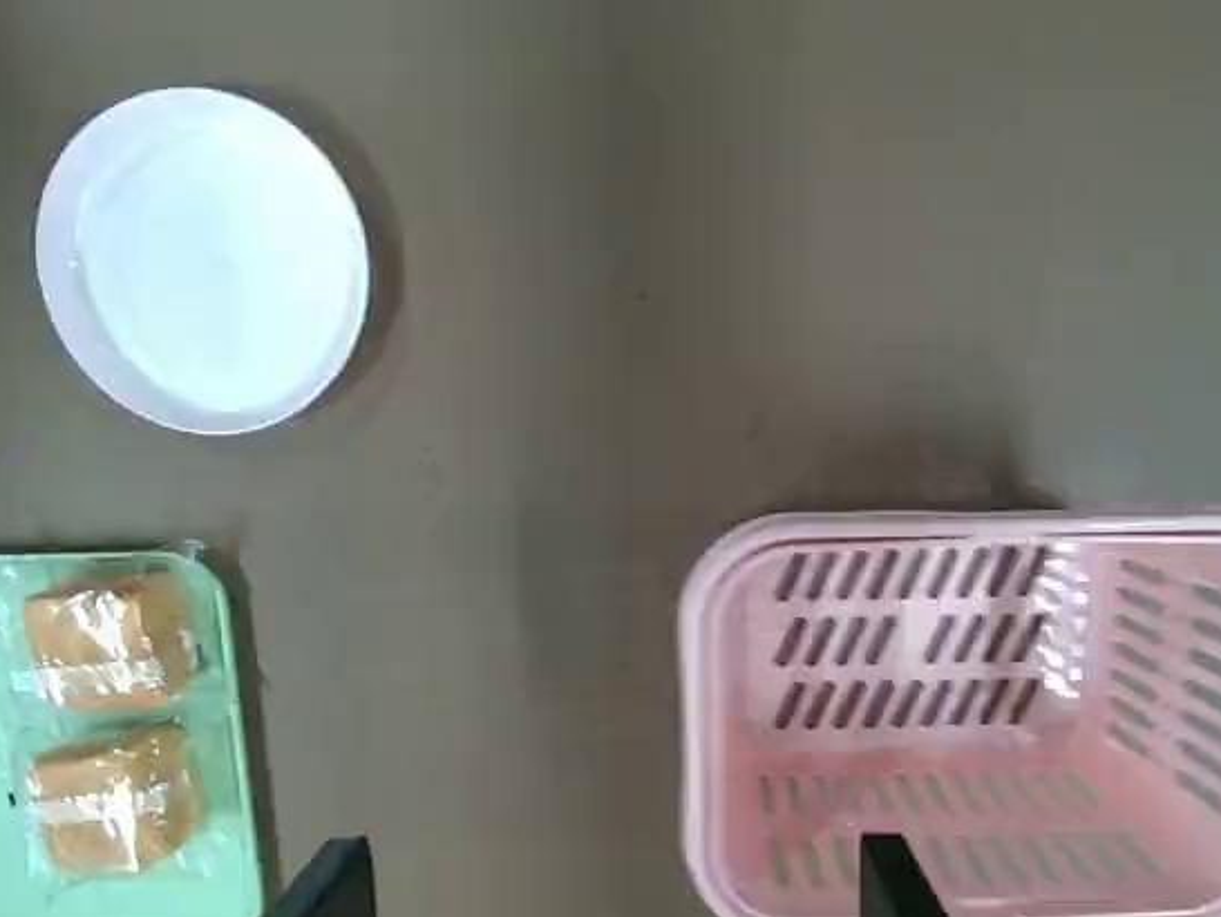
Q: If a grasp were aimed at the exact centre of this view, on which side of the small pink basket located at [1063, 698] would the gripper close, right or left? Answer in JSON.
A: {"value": "left"}
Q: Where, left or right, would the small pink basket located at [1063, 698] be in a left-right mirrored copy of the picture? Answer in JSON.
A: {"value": "left"}
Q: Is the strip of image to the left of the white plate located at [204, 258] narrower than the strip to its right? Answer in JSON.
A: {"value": "yes"}
